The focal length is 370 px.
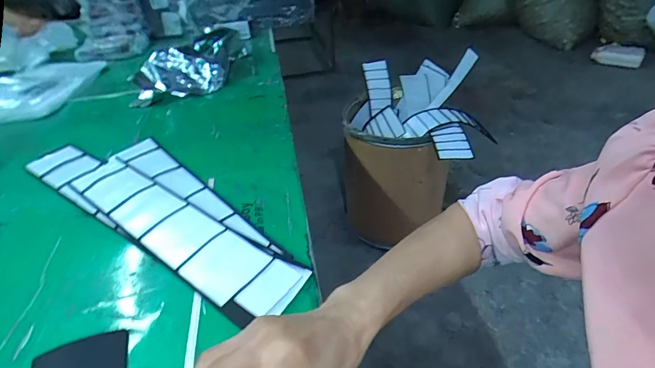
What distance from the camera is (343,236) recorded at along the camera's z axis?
1.419 metres

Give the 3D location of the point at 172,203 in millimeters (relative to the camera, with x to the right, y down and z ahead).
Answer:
(-257, 33, 606)

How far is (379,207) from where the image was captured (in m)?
1.356

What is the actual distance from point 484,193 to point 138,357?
41.0 cm

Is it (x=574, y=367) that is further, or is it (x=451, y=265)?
(x=574, y=367)

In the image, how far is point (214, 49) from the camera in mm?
1041

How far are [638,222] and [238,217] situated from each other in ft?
1.609

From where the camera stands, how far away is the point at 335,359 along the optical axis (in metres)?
0.234

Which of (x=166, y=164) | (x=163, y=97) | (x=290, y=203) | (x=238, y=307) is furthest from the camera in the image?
(x=163, y=97)

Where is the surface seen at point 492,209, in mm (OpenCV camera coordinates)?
(150, 24, 333)

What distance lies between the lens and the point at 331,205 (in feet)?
5.271

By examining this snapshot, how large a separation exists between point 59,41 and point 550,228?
1769 mm

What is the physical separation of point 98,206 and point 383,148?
2.466 feet

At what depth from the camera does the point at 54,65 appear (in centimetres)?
121.4

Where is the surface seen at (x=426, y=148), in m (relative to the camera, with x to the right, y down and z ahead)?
(0.297, -0.107, 1.100)

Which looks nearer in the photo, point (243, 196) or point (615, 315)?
point (615, 315)

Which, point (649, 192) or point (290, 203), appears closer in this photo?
point (649, 192)

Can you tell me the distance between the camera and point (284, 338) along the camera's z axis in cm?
22.1

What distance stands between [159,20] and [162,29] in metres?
0.030

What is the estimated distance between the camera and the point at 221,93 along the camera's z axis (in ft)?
3.207

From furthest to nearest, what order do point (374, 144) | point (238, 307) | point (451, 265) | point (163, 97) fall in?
point (374, 144) → point (163, 97) → point (238, 307) → point (451, 265)

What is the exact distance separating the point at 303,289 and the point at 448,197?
127.8cm

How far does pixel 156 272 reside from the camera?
50.2cm
